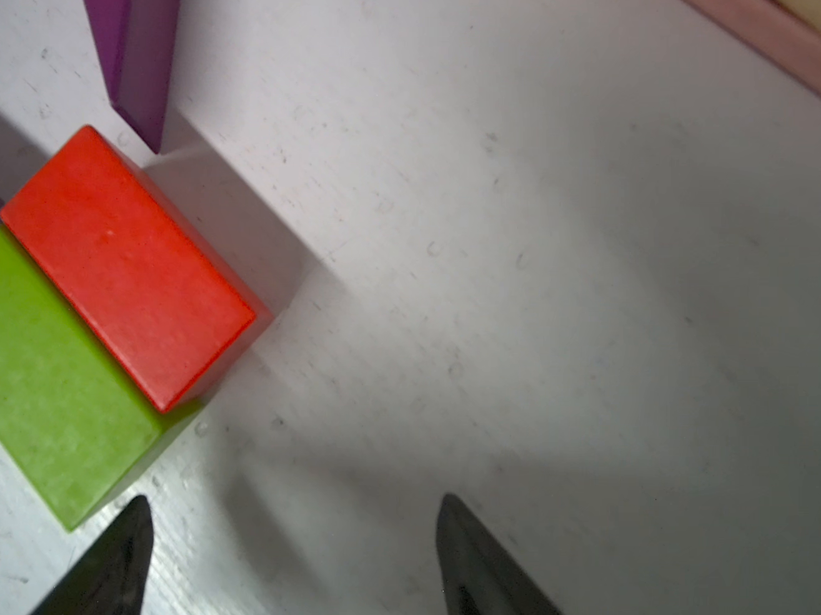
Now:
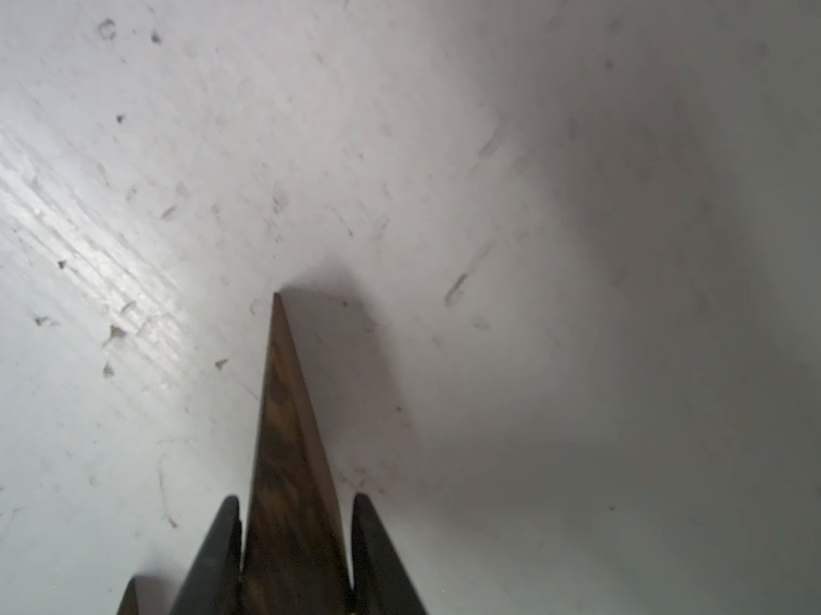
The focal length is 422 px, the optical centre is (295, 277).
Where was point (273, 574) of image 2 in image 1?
moved
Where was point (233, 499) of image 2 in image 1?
moved
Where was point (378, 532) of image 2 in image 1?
on the gripper
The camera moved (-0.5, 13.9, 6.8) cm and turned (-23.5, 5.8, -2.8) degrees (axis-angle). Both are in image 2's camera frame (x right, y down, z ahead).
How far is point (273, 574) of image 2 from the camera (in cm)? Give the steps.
Match in image 1: it moved, so can't triangulate
Depth ≈ 8.1 cm
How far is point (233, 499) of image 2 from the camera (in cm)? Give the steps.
Match in image 1: it moved, so can't triangulate
Depth ≈ 9.2 cm
